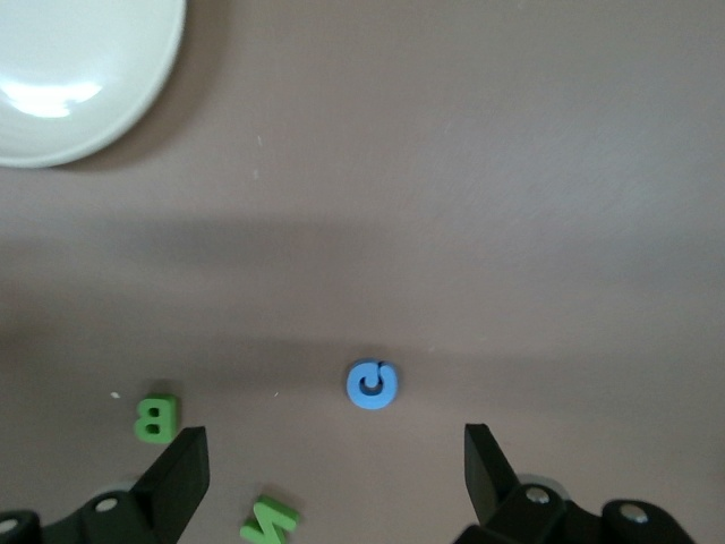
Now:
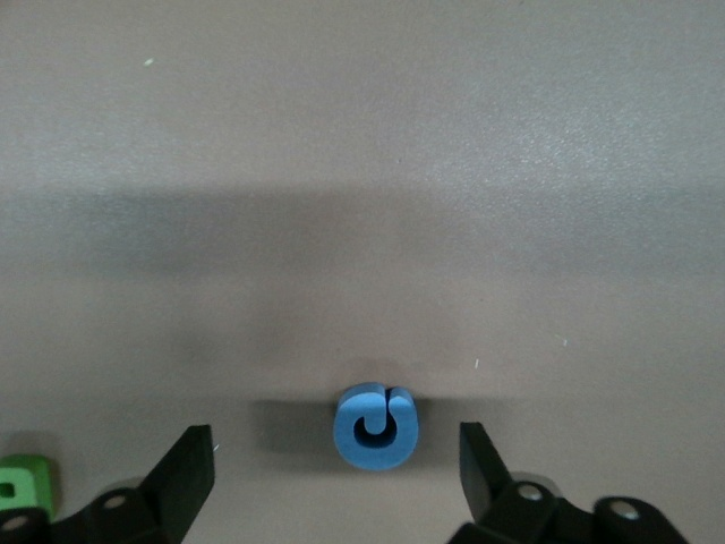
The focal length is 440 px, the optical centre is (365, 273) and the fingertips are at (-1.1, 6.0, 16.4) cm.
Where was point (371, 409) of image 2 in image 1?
[369, 373]
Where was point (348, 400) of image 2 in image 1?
[356, 366]
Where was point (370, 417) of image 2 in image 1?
[369, 377]
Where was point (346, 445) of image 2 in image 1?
[353, 393]
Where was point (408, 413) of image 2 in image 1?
[390, 376]
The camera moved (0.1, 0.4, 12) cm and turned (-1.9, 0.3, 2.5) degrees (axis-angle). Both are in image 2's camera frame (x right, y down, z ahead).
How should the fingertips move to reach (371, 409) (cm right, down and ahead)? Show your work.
Match in image 1: (369, 373)
Lens distortion: small
Without the rotation = (369, 373) rotated by (1.9, -0.3, -2.5) degrees = (371, 358)
Parallax in y = 358 - 409 = -51 px
Pixels from centre = 358 - 273 = 85 px
Depth = (focal length × move down - pixels from centre × move ahead) / parallax = (440 × 0.4 - 85 × 12) / (-51) = (176 - 1020) / (-51) = -844 / (-51) = 16.5 cm
Right of the camera = (x - centre x) × depth / focal length = (371 - 365) × 16.5 / 440 = 0.2 cm
Down from the camera = (y - centre y) × depth / focal length = (409 - 273) × 16.5 / 440 = 5.1 cm
From the fingertips = (right, down, depth) - fingertips = (0.2, 5.1, 16.5) - (-1.1, 6.0, 16.4) = (1.3, -0.9, 0.1) cm
If I closed now, would that point be between the fingertips? yes
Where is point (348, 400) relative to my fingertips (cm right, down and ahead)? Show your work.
Match in image 1: (356, 366)
Lens distortion: small
Without the rotation = (356, 366) rotated by (1.9, -0.3, -2.5) degrees = (357, 351)
Parallax in y = 351 - 400 = -49 px
Pixels from centre = 351 - 273 = 78 px
Depth = (focal length × move down - pixels from centre × move ahead) / parallax = (440 × 0.4 - 78 × 12) / (-49) = (176 - 936) / (-49) = -760 / (-49) = 15.5 cm
Right of the camera = (x - centre x) × depth / focal length = (348 - 365) × 15.5 / 440 = -0.6 cm
Down from the camera = (y - centre y) × depth / focal length = (400 - 273) × 15.5 / 440 = 4.5 cm
From the fingertips = (right, down, depth) - fingertips = (-0.6, 4.5, 15.5) - (-1.1, 6.0, 16.4) = (0.5, -1.5, -0.9) cm
If I closed now, would that point be between the fingertips? maybe
